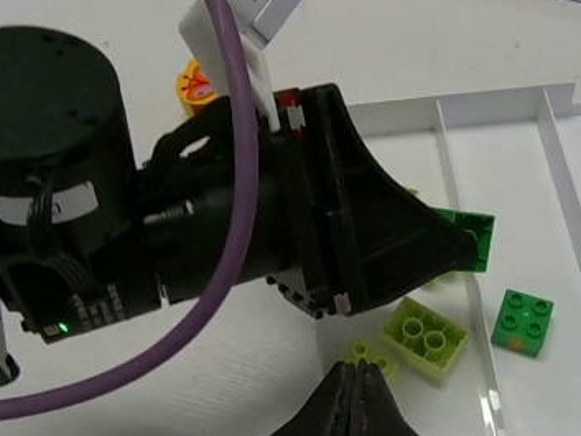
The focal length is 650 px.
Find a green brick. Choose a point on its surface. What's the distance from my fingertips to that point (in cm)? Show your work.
Where the fingertips would meet: pixel (356, 379), depth ≈ 14.9 cm
Green brick: pixel (524, 315), depth ≈ 40.8 cm
Ahead = object depth − fingertip depth = 40.8 − 14.9 = 25.9 cm
Right of the fingertips ≈ 9.5 cm
Down from the fingertips ≈ -1.2 cm
Total distance = √(ahead² + right² + down²) = √(25.9² + 9.5² + (-1.2)²) = 27.6 cm
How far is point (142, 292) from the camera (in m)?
0.260
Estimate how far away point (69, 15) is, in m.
0.563
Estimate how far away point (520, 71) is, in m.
0.526
